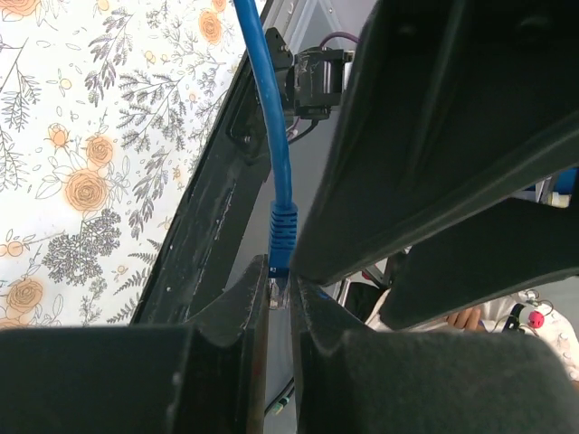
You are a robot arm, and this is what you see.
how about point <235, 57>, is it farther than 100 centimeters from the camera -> No
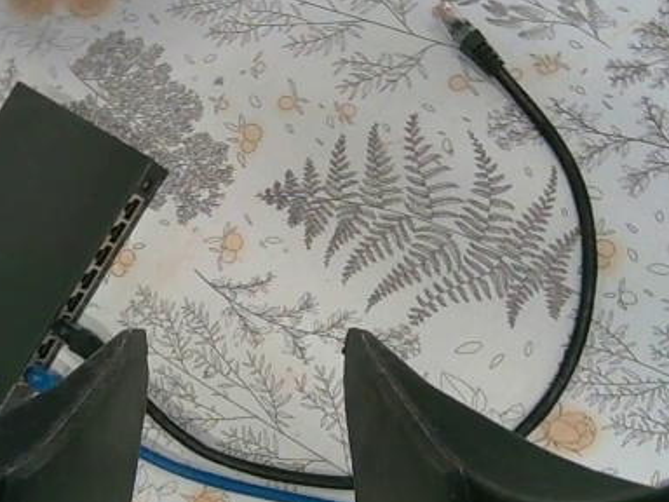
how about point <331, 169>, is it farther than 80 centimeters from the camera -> No
